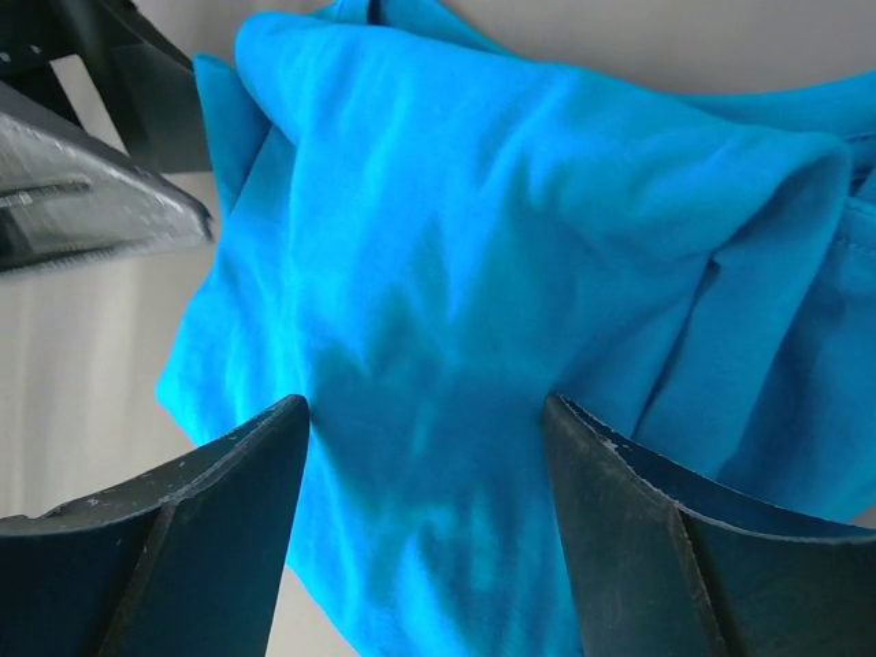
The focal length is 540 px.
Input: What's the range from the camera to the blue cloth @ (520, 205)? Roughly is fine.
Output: 12 centimeters.
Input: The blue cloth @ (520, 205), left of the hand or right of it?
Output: Right.
